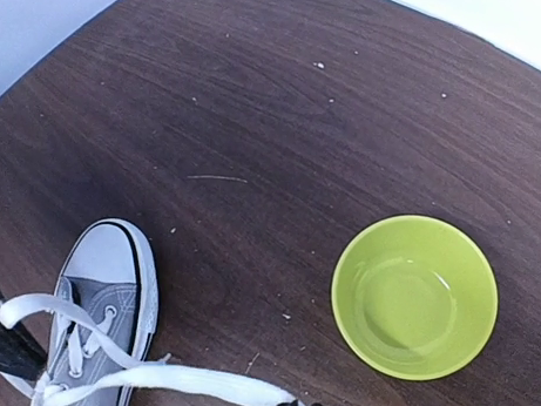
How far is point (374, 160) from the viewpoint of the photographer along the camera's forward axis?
13.82 inches

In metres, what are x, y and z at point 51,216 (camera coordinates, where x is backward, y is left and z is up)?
(-0.355, 0.218, -0.013)

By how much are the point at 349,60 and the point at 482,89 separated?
0.154 metres

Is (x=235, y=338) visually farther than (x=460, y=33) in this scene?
No

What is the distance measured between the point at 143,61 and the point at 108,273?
0.283m

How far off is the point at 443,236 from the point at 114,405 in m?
0.263

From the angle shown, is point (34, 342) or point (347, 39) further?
point (347, 39)

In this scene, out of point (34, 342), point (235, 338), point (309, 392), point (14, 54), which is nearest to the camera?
point (34, 342)

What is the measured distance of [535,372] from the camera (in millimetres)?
244

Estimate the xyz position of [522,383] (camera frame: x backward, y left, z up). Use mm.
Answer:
(-243, -193, -140)

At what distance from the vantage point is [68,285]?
11.09 inches

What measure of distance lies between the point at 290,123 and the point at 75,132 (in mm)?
238

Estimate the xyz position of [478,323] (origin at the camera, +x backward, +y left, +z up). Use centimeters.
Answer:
(-23.3, -13.8, -8.1)

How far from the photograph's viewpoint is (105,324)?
257mm

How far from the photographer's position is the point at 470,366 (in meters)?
0.256

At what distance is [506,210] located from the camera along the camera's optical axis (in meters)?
0.314

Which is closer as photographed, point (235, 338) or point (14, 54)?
point (235, 338)

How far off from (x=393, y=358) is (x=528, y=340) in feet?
0.399

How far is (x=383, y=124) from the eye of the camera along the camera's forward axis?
370 mm

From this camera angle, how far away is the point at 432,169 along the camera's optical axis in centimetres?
34.1

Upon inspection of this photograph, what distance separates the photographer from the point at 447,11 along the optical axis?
0.447m

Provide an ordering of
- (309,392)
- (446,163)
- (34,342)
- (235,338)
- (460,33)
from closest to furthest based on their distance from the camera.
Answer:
(34,342) → (309,392) → (235,338) → (446,163) → (460,33)

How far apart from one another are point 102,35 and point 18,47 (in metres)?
0.134
